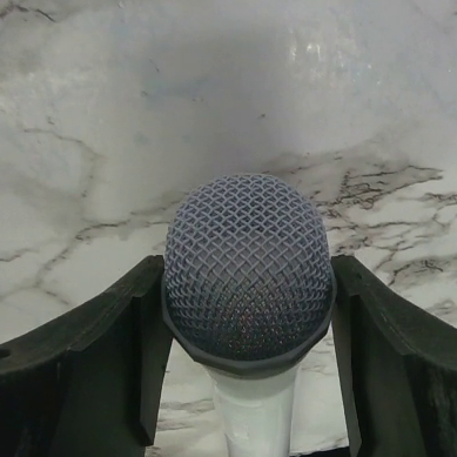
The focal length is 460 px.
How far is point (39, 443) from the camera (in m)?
0.062
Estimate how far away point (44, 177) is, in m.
0.149
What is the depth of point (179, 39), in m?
0.131
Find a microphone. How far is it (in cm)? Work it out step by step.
Pixel: (249, 286)
Edge pixels: (170, 329), (327, 329)
Size in the image = 327 − 170 = 157 px
Physical size ≈ 4.2 cm
Distance = focal length × physical size ÷ size in the image = 460 × 4.2 ÷ 157 = 12.3 cm
